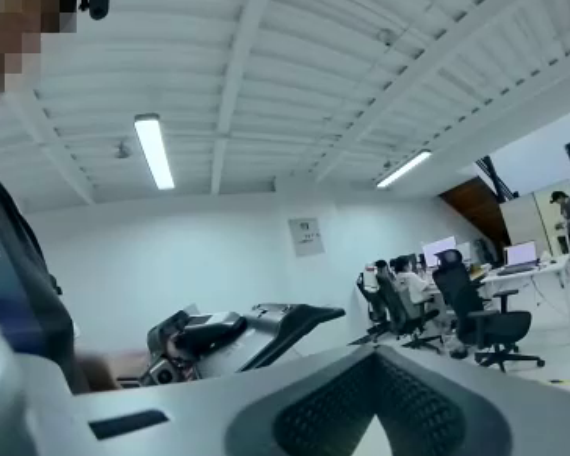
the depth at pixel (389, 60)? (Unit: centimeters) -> I'd say 176.2 centimeters.
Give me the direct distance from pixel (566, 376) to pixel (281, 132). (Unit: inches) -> Approximately 141.0 inches.
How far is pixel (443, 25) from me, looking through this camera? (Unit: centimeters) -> Around 130.7 centimeters.
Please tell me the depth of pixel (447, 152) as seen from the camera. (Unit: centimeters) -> Somewhere near 333.5 centimeters.
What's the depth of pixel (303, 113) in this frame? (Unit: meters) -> Approximately 2.509 meters.
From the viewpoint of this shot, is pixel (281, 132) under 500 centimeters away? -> Yes.
